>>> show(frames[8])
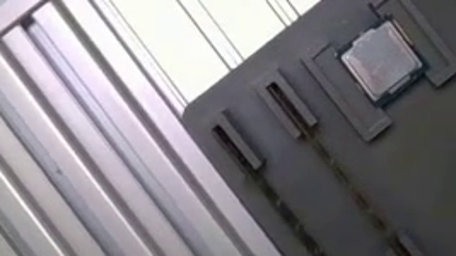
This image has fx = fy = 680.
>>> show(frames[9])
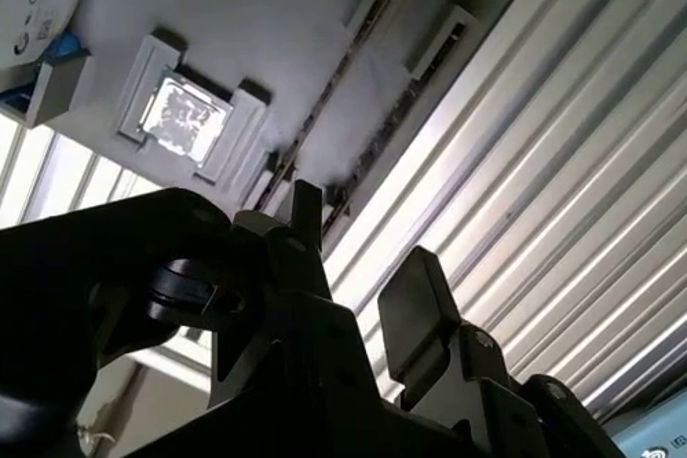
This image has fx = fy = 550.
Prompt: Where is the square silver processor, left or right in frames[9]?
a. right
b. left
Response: b

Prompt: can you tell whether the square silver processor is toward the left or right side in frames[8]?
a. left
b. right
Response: b

